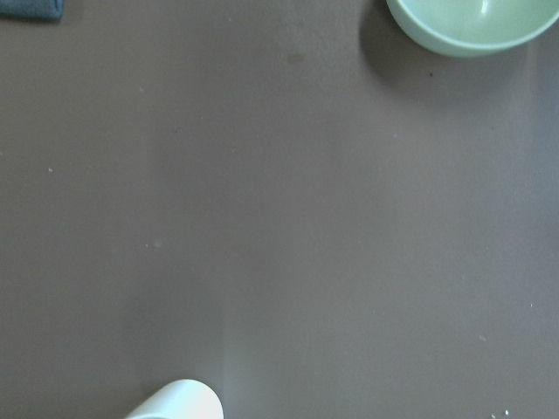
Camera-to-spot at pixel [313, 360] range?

Roughly 0.317 metres from the viewpoint.

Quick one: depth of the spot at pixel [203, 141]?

About 0.326 metres.

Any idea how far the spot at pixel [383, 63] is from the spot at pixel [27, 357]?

0.370 metres

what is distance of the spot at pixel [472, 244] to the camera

It's 0.320 metres away.

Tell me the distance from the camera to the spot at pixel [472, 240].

The camera is 0.320 metres from the spot at pixel [472, 240].

